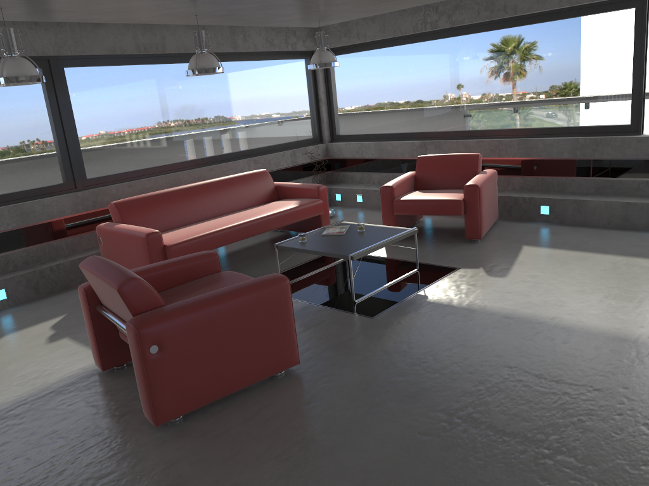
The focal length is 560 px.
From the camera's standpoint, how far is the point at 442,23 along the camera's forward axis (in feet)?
24.6

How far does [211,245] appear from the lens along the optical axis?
5.78 meters

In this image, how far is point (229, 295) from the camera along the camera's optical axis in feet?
11.1

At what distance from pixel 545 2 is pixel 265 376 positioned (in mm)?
5576

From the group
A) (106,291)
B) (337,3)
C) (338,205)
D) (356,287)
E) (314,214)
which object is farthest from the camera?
(338,205)

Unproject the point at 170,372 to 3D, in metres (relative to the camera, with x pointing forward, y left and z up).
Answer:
(3.18, 0.87, -0.73)

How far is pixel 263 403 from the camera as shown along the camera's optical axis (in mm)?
3406

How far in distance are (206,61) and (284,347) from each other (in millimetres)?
3219

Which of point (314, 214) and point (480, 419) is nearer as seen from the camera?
point (480, 419)

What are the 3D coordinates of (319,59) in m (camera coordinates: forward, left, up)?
(6.75, 0.06, 2.20)

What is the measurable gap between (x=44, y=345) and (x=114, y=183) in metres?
2.68

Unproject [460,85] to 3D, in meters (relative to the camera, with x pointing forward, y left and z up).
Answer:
(7.75, -1.87, 2.18)

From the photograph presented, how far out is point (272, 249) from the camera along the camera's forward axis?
6.86m

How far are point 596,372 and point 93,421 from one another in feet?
9.99

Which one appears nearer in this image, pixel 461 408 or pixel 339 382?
pixel 461 408

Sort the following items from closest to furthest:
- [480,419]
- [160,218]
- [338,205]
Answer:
[480,419] < [160,218] < [338,205]

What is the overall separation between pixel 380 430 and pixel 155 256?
3182 mm

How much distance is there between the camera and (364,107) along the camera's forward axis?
8923 mm

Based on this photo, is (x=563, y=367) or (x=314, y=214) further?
(x=314, y=214)

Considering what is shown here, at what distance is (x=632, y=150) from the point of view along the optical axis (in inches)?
250

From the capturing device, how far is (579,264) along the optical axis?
524cm

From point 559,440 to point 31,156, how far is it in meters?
5.83

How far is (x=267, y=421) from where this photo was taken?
322 cm
